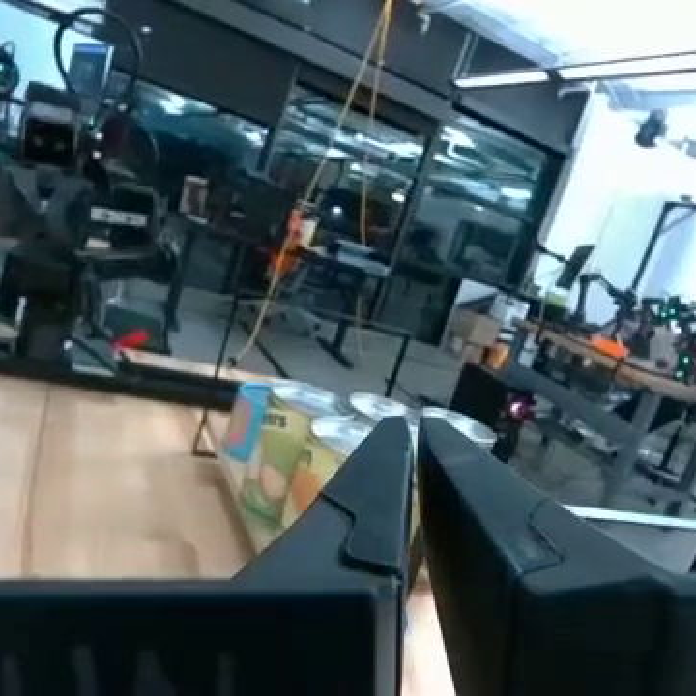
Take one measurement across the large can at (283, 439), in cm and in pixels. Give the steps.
Actual size ~ 10.4 cm
Opposite edges: (243, 506), (315, 387)
Size in pixels = sqrt((315 - 243)**2 + (506 - 387)**2) = 139 px
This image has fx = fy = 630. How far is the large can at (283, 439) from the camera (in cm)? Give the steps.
Distance = focal length * actual size / size in pixels = 630 * 10.4 / 139 = 47.1 cm
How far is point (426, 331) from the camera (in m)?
5.288
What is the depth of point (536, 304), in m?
4.266
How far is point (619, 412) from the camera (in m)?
3.483
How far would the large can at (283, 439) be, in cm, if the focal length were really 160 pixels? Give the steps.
Distance = focal length * actual size / size in pixels = 160 * 10.4 / 139 = 12.0 cm
